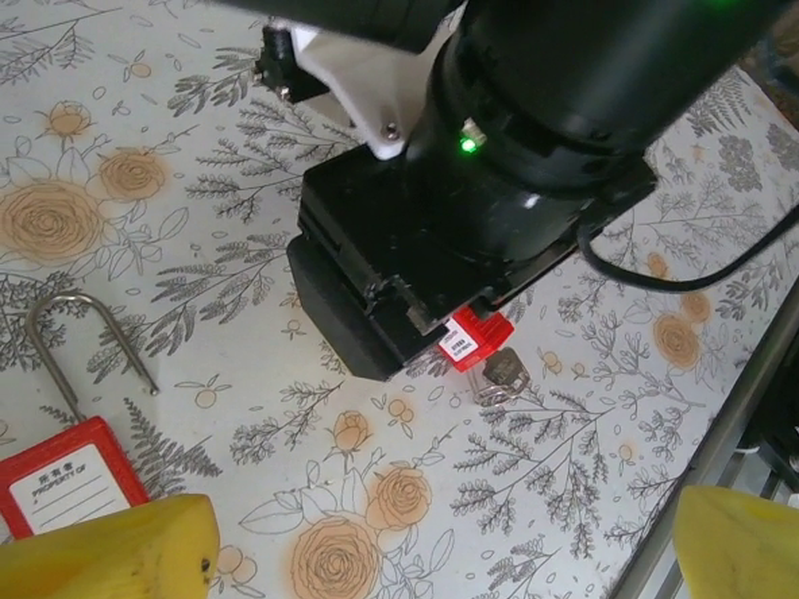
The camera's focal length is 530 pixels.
Does the padlock near x=76, y=478 lie on the left-hand or right-hand side of the gripper? Answer: Left.
Give the depth of the padlock near x=76, y=478 relative to the camera. Answer in m. No need to be exact. Answer: Approx. 0.18 meters.
